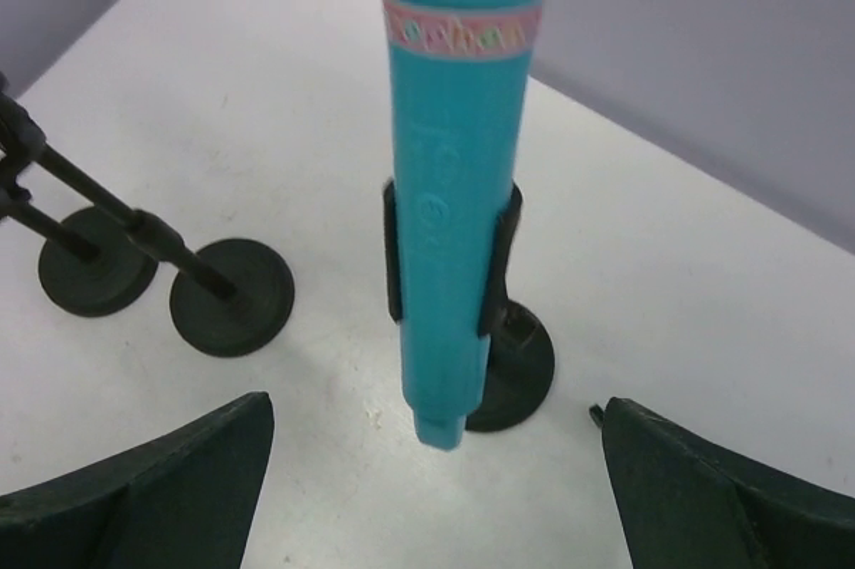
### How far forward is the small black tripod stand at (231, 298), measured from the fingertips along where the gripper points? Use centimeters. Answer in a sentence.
Depth-wise, along the approach, the small black tripod stand at (231, 298) lies in front of the fingers by 25.7cm.

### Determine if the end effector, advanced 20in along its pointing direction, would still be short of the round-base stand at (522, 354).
No

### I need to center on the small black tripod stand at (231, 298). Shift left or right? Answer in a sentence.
The lateral correction needed for the small black tripod stand at (231, 298) is to the left.

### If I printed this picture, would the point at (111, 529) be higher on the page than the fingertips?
No.

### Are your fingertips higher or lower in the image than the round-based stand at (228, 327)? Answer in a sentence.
The fingertips are lower in the image.

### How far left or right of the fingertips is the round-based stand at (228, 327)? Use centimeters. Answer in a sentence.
Measured sideways from the fingers, the position of the round-based stand at (228, 327) is 18.5cm left.

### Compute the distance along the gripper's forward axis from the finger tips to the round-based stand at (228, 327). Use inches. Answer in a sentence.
Ignoring sideways offset, the round-based stand at (228, 327) is ahead of the fingertips along the gripper's axis by 9.2in.

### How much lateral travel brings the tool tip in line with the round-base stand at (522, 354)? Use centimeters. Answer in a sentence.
The left-right offset of the round-base stand at (522, 354) with respect to the end effector is 6.2cm right.

